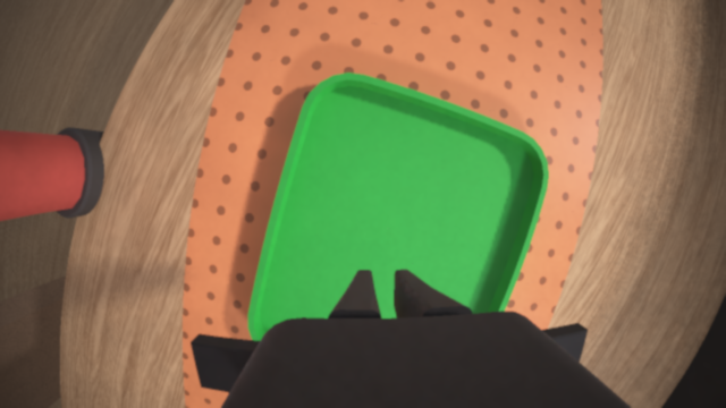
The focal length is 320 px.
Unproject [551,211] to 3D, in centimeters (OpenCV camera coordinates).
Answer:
(16.0, 0.6, 23.7)

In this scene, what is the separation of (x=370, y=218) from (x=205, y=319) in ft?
0.560

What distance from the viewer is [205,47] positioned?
8.78 inches

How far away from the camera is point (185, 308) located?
0.243 metres

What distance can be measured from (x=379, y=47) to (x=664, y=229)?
13.99 inches

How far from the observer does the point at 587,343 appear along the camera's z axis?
0.250 meters

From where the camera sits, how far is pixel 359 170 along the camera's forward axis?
23.0 cm

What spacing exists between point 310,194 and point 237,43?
0.140m

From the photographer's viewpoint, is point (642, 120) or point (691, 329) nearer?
point (642, 120)

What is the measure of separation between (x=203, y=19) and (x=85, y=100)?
148.2 cm

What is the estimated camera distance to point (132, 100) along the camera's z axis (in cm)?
22.6

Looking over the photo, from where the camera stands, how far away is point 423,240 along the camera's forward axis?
0.235m

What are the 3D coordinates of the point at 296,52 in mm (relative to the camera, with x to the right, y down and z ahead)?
(-52, -118, 224)

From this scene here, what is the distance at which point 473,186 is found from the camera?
23.1 cm

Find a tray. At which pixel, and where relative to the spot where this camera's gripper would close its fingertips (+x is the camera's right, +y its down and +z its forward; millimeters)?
(396, 202), offset (16, -37, 100)

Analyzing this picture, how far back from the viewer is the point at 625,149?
0.232 metres
